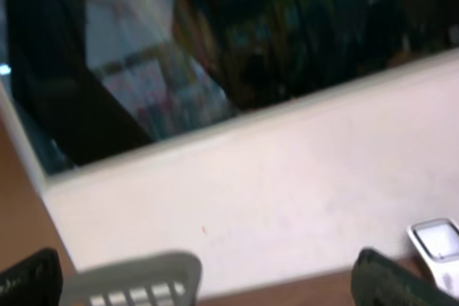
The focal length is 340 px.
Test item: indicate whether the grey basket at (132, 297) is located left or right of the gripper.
left
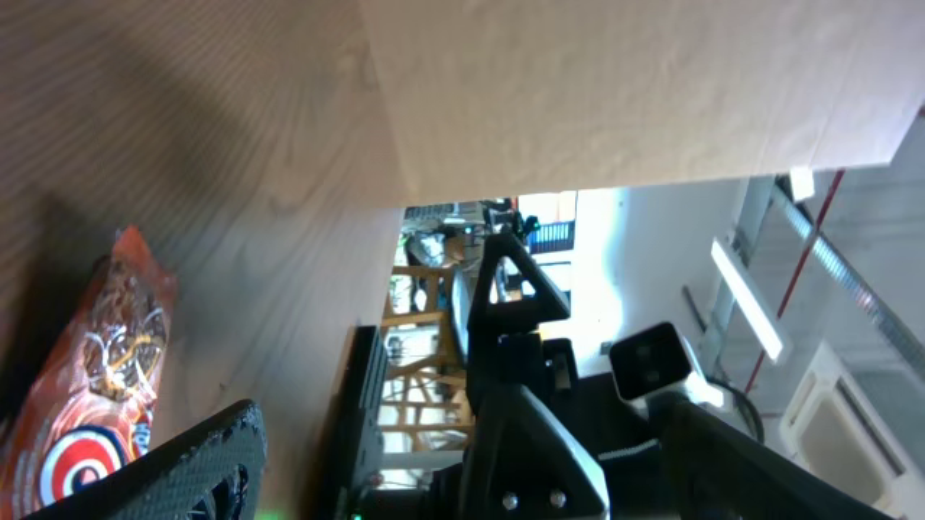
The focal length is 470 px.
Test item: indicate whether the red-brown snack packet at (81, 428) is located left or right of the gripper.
left
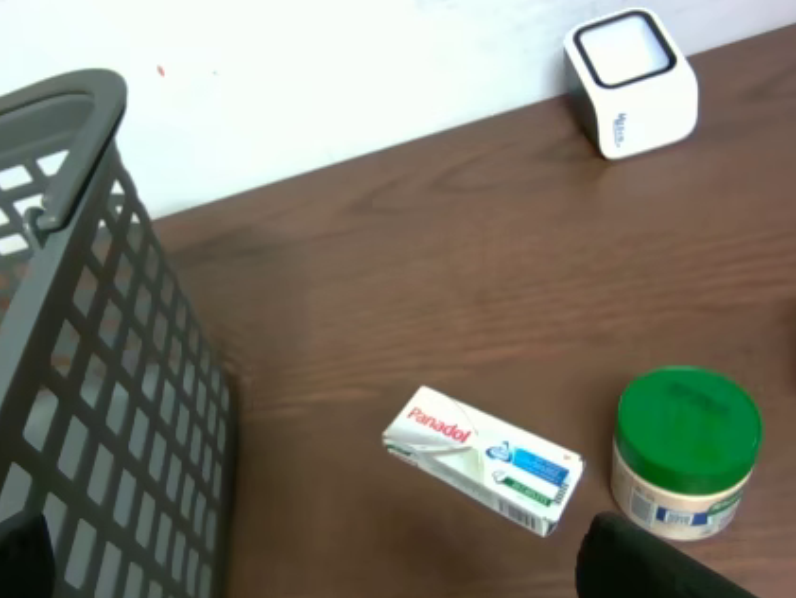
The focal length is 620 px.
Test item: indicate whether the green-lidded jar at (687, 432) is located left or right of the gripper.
right
